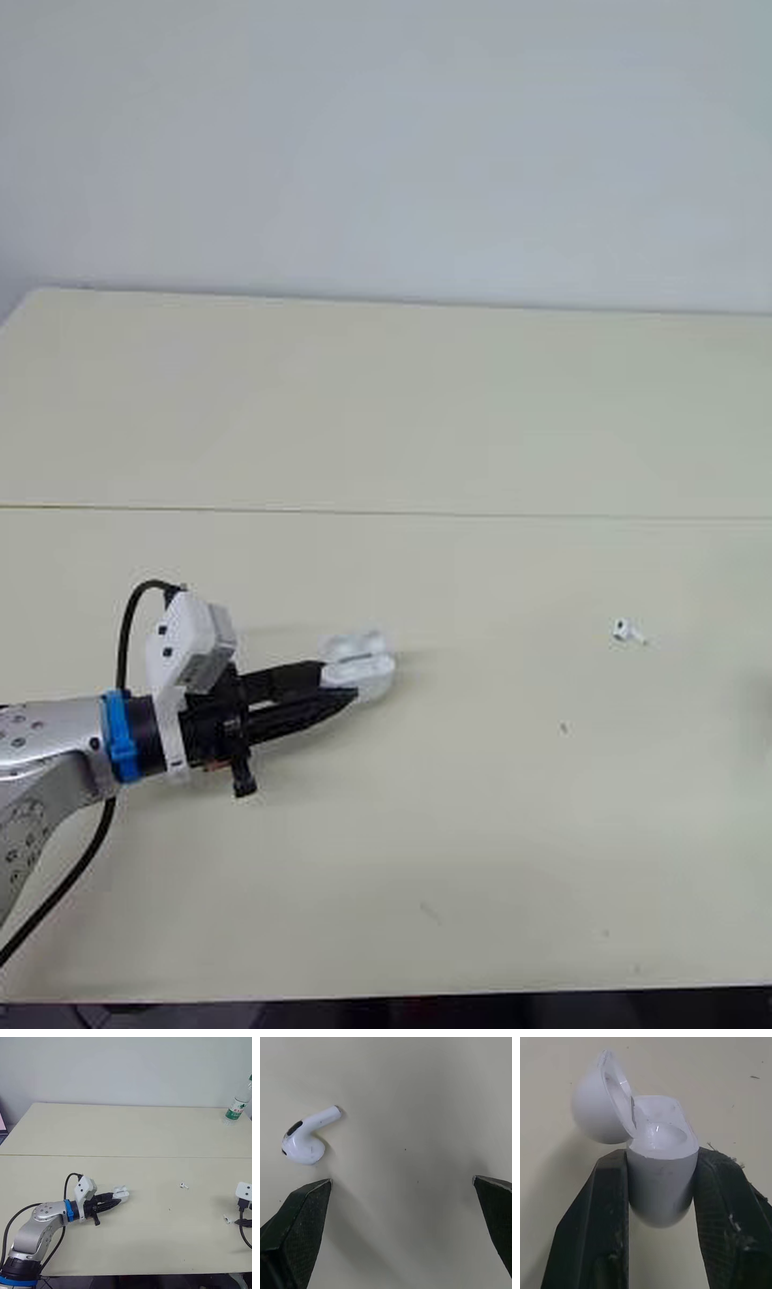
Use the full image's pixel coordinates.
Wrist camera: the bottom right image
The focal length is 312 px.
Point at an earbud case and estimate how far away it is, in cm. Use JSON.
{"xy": [655, 1150], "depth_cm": 8.1}
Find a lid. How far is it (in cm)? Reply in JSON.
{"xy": [596, 1106], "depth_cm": 8.6}
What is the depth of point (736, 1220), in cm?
6.4
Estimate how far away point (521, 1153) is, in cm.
15.1
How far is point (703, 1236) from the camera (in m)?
0.078
